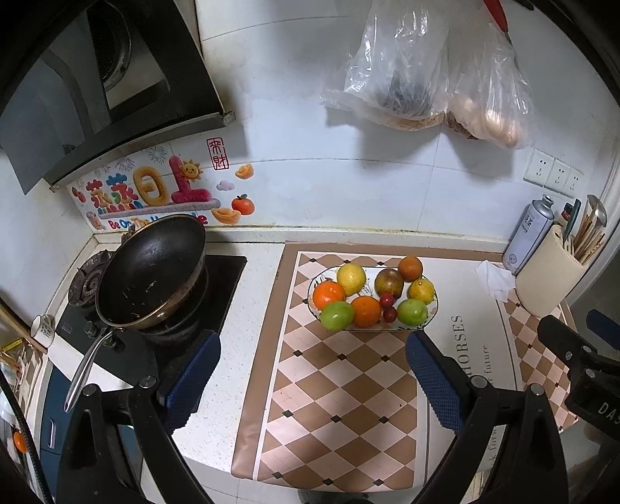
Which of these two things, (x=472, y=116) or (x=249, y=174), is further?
(x=249, y=174)

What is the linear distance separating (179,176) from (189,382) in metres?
0.577

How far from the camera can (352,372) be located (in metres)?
0.390

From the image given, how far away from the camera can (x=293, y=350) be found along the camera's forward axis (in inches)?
16.83

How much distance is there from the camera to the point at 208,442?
303 millimetres

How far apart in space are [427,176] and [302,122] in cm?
28.3

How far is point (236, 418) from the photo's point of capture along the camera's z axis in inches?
13.30

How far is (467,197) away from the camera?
1.506ft

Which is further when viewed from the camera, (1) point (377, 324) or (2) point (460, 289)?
(2) point (460, 289)

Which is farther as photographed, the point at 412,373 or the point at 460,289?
the point at 460,289

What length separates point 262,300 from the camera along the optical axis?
0.509 m

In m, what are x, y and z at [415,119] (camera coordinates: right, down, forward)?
(0.165, -0.227, 0.301)

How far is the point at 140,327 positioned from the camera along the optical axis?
33.7 centimetres

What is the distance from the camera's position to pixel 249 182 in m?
0.511

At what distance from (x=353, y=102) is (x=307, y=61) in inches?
4.53

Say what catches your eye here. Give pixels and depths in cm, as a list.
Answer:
- stove (217, 279): 54.8 cm
- pan (151, 273): 49.2 cm

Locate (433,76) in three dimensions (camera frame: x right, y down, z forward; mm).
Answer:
(171, -263, 224)

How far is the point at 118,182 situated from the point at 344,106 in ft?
2.200
